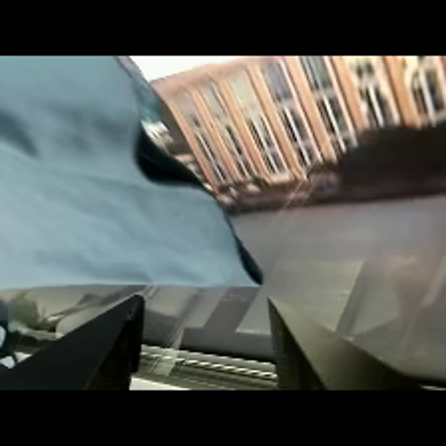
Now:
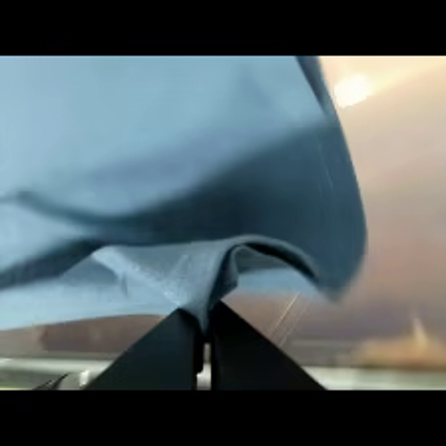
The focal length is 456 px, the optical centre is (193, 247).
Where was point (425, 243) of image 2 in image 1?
[325, 265]
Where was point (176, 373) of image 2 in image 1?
on the gripper
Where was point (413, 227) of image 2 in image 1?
[312, 250]
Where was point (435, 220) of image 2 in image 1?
[331, 245]
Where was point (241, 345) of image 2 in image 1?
on the gripper
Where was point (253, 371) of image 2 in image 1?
on the gripper
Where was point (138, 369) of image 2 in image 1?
on the gripper
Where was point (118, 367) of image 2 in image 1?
on the gripper
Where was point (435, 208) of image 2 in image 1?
[330, 234]
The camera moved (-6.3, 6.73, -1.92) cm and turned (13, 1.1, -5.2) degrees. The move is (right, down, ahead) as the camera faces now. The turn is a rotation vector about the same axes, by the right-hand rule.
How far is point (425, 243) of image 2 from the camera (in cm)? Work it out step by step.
In image 1: (325, 265)
Lens distortion: small
Without the rotation = (325, 265) rotated by (-13, -1.1, 5.2) degrees = (313, 383)
Disparity in y = 383 - 243 = 140 px
Pixels from centre = 383 - 247 = 136 px
Depth = (focal length * move down - pixels from centre * move ahead) / disparity = (456 * 6.73 - 136 * (-1.92)) / 140 = (3068.88 - (-261.12)) / 140 = 3330 / 140 = 23.8 cm
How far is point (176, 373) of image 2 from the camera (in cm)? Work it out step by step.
In image 1: it moves with the camera, so can't triangulate
Depth by eye ≈ 10.7 cm
